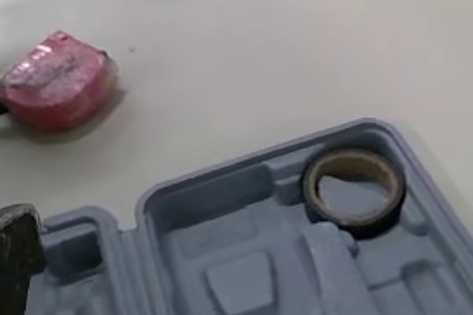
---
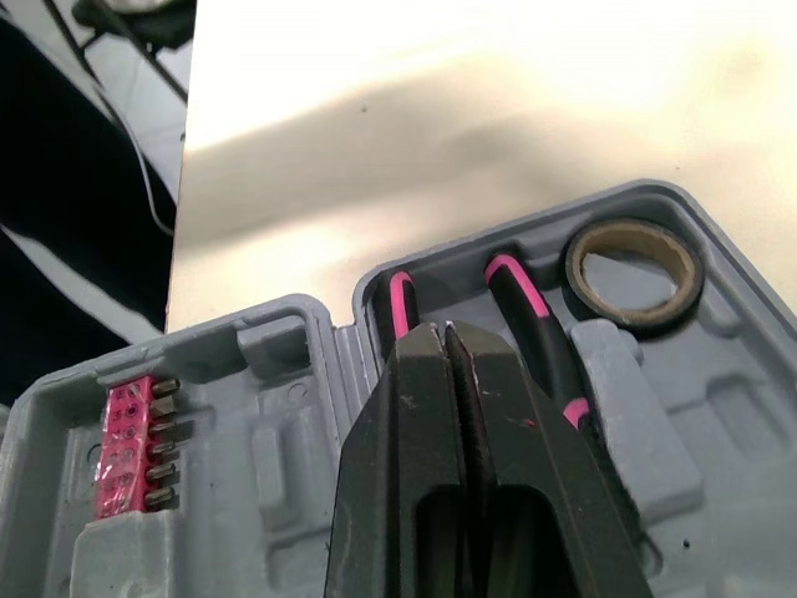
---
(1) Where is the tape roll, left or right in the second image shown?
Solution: Right.
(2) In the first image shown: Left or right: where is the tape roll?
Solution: Right.
